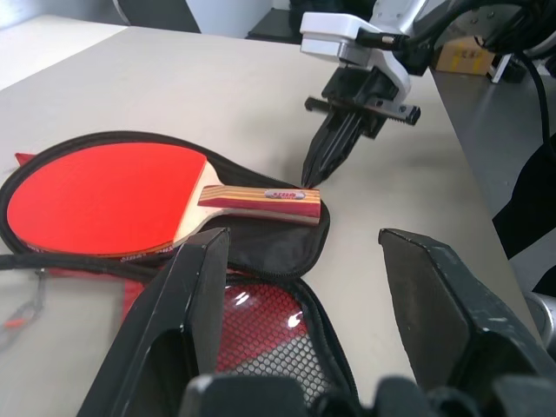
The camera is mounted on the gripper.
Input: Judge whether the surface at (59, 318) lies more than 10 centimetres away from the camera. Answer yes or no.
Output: Yes
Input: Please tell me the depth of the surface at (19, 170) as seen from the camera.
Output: 30.7 centimetres or so.
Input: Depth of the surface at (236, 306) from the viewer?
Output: Estimated at 21.5 centimetres.
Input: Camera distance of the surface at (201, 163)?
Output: Somewhere near 31.7 centimetres.
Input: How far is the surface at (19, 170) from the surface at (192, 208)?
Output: Approximately 17.1 centimetres.
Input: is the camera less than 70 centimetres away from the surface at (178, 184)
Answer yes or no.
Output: Yes
